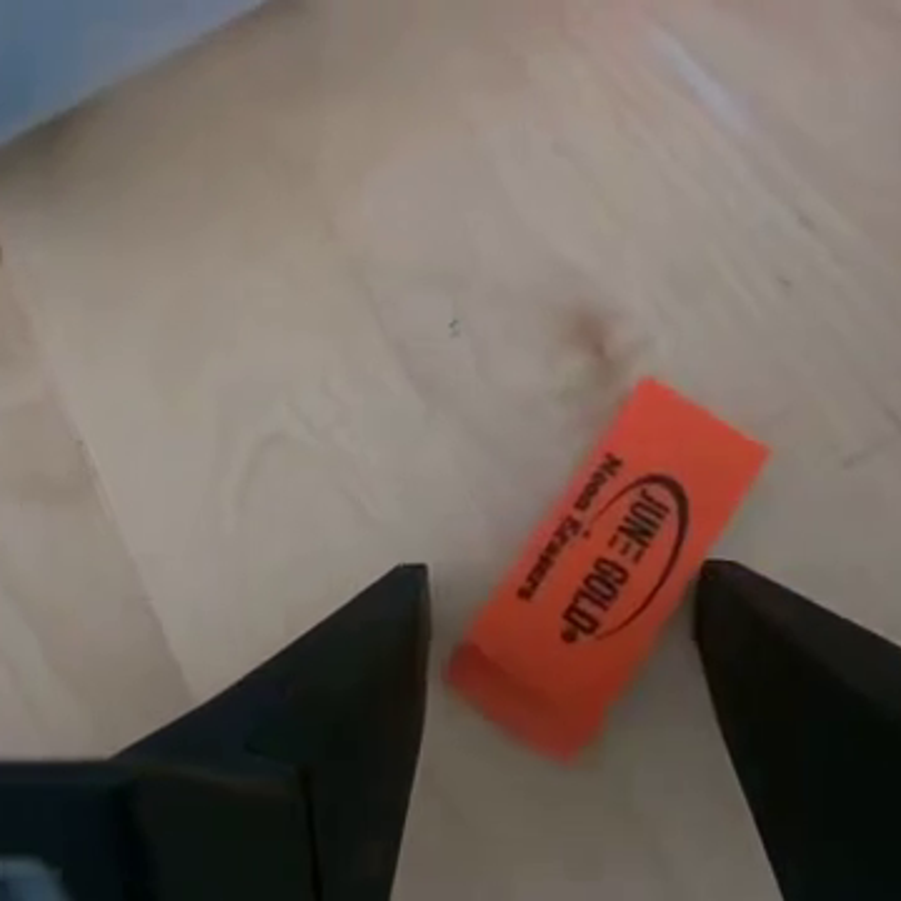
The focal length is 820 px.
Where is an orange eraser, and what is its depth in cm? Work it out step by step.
Location: (606, 564)
Edges: (501, 730), (705, 409)
Size in the image = sqrt((705 - 501)^2 + (730 - 409)^2) = 380 px
Actual size ≈ 4.9 cm
Distance from the camera = focal length * actual size / size in the image = 820 * 4.9 / 380 = 10.6 cm
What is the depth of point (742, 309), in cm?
11.3
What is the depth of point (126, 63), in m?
0.117
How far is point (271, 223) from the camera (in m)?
0.117
